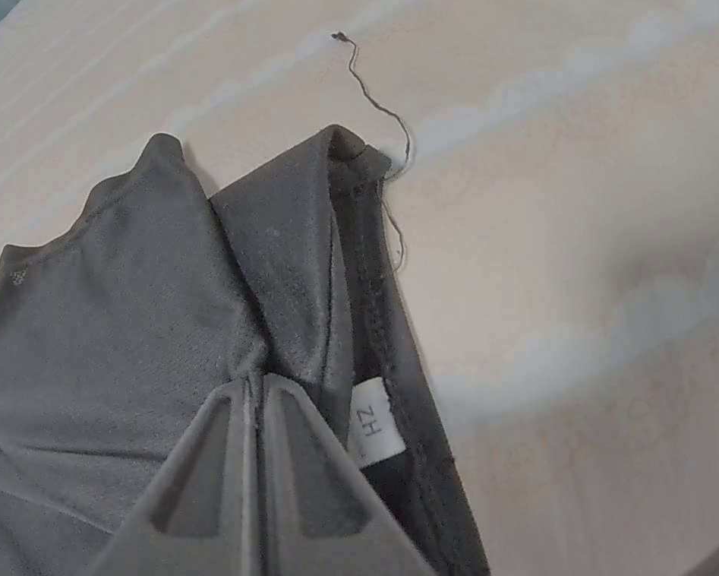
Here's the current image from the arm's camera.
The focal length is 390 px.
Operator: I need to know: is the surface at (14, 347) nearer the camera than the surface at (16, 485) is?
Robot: no
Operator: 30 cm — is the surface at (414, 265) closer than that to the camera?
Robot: yes
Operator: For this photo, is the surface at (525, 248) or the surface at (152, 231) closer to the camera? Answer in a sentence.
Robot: Of the surface at (525, 248) and the surface at (152, 231), the lower depth value goes to the surface at (525, 248).
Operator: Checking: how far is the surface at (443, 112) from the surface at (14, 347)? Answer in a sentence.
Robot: Going straight from the surface at (443, 112) to the surface at (14, 347) covers 22.1 cm.
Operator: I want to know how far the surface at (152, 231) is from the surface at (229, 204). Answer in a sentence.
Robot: In the real scene, the surface at (152, 231) and the surface at (229, 204) are separated by 4.0 cm, point to point.
